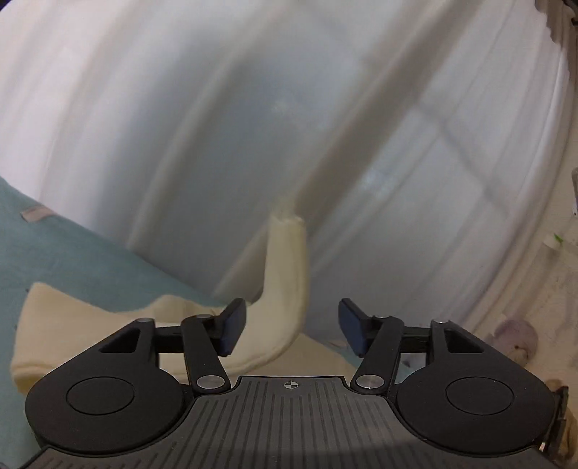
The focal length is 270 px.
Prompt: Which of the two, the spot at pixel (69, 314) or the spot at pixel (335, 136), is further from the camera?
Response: spot at pixel (335, 136)

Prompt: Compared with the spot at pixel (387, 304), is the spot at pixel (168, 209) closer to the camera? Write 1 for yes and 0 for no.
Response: 1

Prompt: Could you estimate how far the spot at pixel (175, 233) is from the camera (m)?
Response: 0.425

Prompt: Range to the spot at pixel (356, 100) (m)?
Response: 0.400

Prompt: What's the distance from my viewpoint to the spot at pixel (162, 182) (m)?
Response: 0.385

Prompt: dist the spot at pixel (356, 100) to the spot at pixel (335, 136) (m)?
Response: 0.079

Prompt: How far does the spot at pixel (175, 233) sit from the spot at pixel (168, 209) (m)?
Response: 0.043

